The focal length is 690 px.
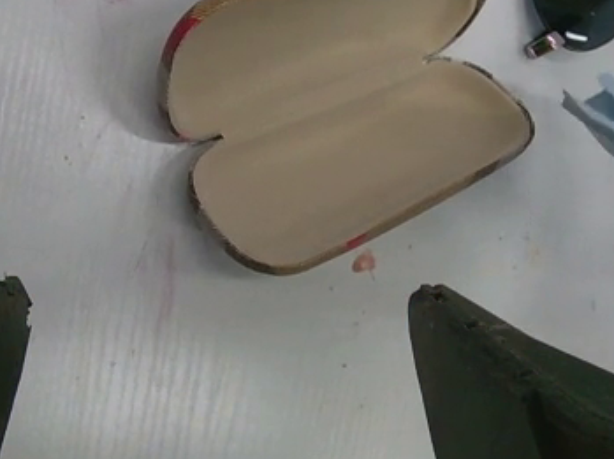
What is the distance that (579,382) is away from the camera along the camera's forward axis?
0.307 feet

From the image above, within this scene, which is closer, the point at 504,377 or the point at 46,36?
the point at 504,377

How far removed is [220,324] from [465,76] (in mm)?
157

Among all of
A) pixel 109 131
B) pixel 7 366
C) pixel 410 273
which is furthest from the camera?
pixel 410 273

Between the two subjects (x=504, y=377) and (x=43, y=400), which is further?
(x=43, y=400)

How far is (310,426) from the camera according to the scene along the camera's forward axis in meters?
0.302

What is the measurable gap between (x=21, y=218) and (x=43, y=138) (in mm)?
29

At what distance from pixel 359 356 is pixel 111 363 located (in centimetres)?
11.6

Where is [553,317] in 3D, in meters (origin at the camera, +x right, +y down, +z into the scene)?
(0.135, 0.048, 0.392)

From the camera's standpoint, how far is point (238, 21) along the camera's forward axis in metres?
0.227

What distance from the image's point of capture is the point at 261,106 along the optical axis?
0.276 metres

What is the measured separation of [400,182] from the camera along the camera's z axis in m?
0.275

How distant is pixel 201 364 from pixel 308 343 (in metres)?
0.051

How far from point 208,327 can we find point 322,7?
13.0cm

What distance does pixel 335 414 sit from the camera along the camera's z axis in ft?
1.014

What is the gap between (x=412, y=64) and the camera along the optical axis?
31.3 cm

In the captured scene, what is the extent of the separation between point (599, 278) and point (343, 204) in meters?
0.220

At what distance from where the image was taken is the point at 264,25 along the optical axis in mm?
243

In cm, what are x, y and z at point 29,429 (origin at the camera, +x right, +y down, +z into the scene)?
(-9.6, 7.0, 23.2)

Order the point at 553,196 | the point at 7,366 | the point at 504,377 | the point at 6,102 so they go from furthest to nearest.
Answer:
the point at 553,196
the point at 6,102
the point at 7,366
the point at 504,377

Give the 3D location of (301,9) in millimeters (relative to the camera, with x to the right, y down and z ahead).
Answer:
(-2, -80, 248)

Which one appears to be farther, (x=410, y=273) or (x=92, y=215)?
(x=410, y=273)

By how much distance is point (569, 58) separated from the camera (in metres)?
0.386
